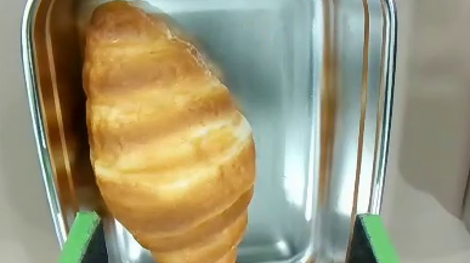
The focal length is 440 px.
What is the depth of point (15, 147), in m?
0.206
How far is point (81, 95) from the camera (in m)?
0.186
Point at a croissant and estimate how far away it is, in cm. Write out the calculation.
Location: (171, 142)
Edge pixels: (90, 155), (252, 138)
Size in pixels = √((252 - 90)² + (155 - 138)²) = 163 px
Real size ≈ 6.6 cm
Depth = focal length · real size / size in pixels = 440 · 6.6 / 163 = 17.8 cm
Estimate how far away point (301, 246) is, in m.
0.229
